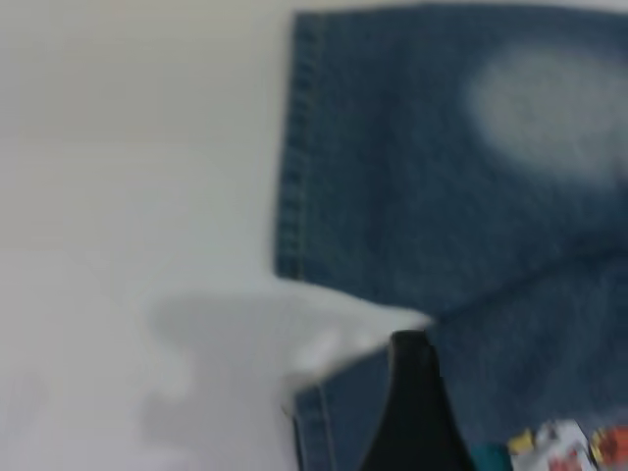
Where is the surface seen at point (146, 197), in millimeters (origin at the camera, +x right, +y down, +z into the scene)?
(-110, -29, 380)

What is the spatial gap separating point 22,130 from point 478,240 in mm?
296

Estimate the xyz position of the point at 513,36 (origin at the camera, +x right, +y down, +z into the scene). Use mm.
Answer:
(135, -145, 425)

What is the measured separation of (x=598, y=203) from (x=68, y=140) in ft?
1.133

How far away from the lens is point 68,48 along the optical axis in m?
0.394

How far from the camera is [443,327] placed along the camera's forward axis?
379 mm

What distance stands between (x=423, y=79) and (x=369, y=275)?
0.140 m

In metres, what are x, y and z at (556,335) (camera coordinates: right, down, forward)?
(0.145, 0.057, 0.372)

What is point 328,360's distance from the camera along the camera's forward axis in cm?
37.6

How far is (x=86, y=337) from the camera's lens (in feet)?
1.179

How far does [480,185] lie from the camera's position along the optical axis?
0.397 meters

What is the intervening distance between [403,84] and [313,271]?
0.465 ft

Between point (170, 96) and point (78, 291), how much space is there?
13.8 cm

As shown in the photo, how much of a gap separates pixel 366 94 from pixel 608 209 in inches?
7.00

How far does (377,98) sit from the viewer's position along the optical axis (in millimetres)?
406

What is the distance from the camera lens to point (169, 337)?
36.6cm

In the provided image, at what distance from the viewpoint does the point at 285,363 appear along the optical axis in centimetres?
37.2

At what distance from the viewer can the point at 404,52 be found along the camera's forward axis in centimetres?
41.4
